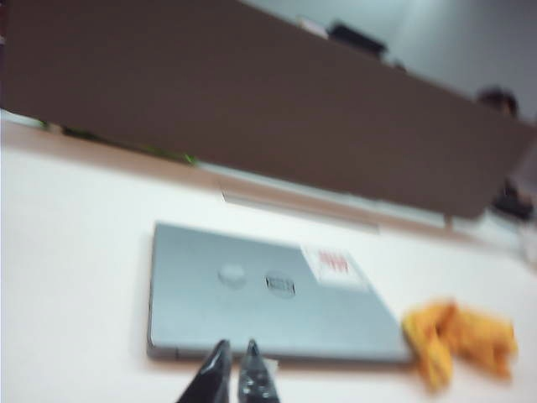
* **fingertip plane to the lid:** 29.0 cm
